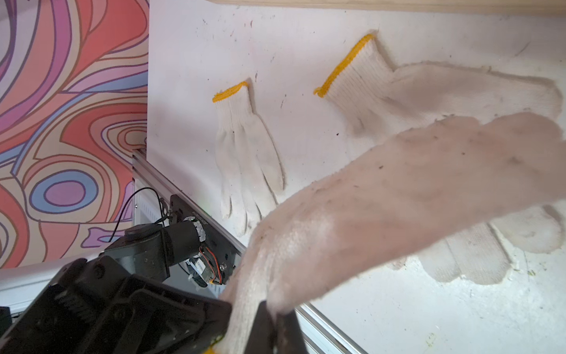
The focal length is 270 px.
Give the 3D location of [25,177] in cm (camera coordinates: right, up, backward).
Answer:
(-51.1, 0.1, -51.6)

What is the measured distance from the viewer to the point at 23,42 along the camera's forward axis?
445 mm

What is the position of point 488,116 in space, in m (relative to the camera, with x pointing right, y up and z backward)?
(0.154, 0.043, -0.200)

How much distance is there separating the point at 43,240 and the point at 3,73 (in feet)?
1.09

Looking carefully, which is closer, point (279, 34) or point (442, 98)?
point (442, 98)

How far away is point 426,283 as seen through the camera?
0.821ft

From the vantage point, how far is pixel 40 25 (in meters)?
0.45

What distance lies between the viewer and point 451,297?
0.24 m

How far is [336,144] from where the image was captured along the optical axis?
0.28 metres

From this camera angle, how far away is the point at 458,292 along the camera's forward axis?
23.4 cm

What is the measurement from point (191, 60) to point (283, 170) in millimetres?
254

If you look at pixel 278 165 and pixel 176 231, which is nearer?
pixel 278 165

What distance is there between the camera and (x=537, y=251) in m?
0.19

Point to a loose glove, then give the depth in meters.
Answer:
(404,94), 0.232 meters

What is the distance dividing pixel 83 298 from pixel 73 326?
0.01m

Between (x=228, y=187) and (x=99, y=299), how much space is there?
10.59 inches

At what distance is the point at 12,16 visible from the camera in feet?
1.39

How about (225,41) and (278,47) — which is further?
(225,41)
